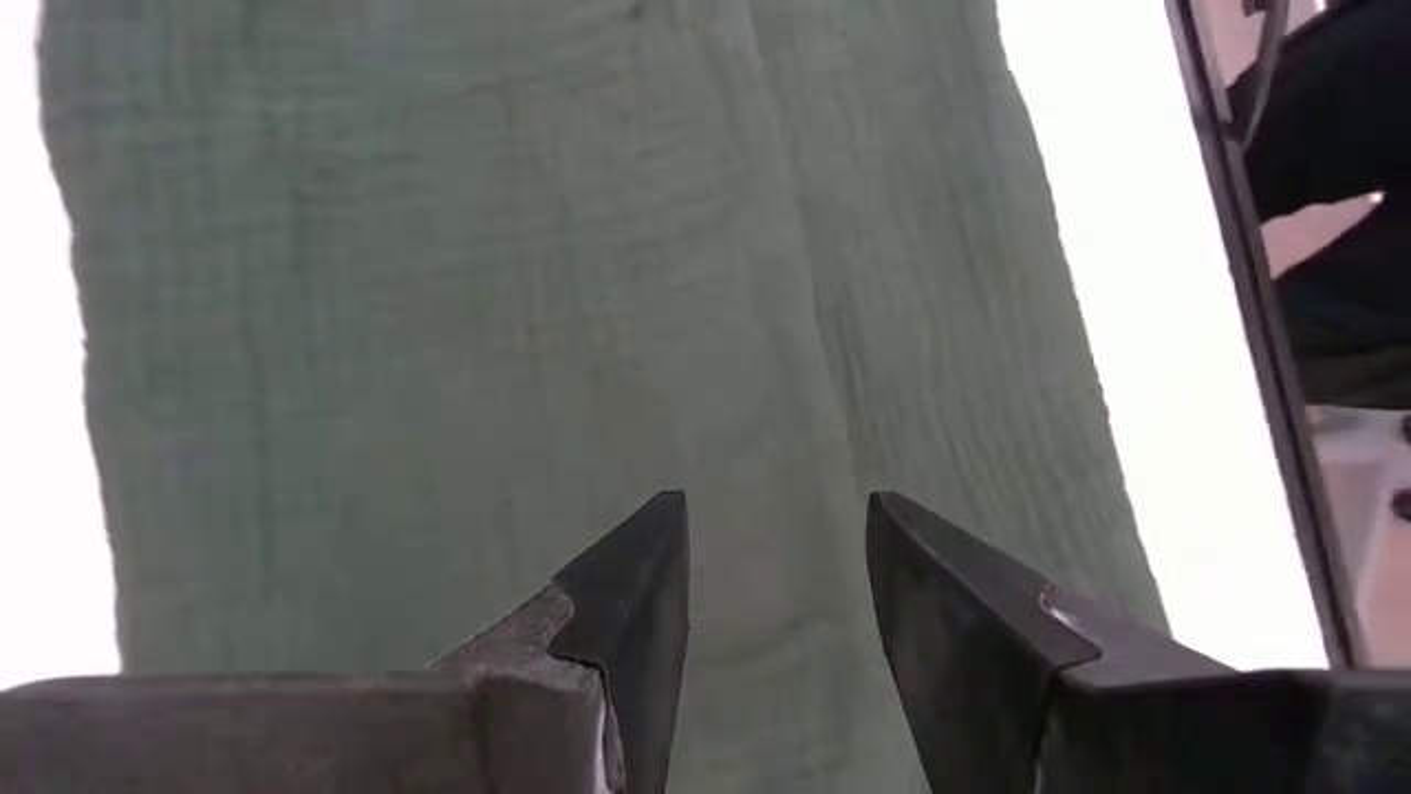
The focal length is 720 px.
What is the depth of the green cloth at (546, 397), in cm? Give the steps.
Actual size ≈ 27.0 cm
Opposite edges: (87, 397), (1103, 397)
Apparent size = 1103 − 87 = 1016 px
Distance = focal length × actual size / apparent size = 720 × 27.0 / 1016 = 19.1 cm
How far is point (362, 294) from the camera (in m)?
0.172
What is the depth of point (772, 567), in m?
0.184
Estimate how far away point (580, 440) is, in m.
0.180
